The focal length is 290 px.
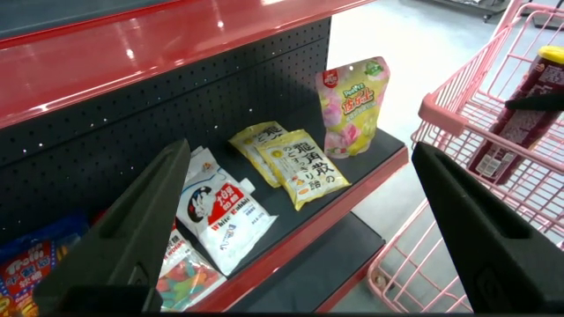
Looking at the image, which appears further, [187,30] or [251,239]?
[251,239]

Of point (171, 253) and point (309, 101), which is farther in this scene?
point (309, 101)

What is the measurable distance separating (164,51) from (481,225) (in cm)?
20.0

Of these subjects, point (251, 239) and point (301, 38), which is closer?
point (251, 239)

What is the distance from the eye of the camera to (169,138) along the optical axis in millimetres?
602

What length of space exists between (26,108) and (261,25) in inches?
6.42

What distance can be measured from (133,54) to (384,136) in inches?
25.19

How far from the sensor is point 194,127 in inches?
24.77

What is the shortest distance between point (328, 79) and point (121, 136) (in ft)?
1.34

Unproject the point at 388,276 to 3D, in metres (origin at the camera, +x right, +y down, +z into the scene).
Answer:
(0.306, 0.336, 0.868)

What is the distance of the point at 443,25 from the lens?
2.55 m

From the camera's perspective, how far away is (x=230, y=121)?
68.6 centimetres

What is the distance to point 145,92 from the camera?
528mm

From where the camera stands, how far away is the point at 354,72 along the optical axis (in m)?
0.59

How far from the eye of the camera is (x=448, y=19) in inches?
103.80

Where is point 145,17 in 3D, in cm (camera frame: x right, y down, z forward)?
(-8.9, -9.4, 18.4)

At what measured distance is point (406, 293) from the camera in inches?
35.81

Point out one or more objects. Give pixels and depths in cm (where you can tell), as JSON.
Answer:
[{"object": "cart", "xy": [458, 114]}, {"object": "can", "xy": [520, 97], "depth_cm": 41.8}]
